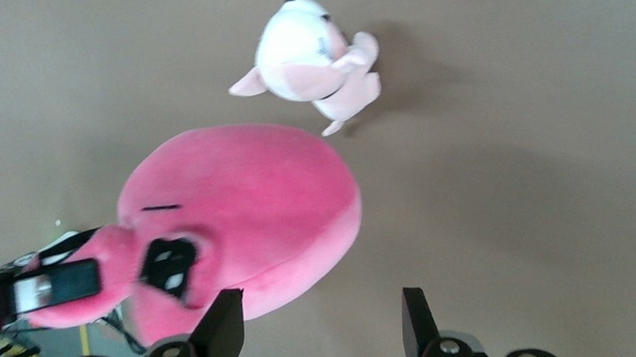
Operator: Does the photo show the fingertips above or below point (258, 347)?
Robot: above
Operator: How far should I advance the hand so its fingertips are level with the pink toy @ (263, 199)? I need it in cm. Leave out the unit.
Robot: 10.7
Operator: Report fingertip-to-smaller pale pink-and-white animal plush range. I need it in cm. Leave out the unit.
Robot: 31.6
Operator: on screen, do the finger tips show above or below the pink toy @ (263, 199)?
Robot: below
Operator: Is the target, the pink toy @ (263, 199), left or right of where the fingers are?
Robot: left
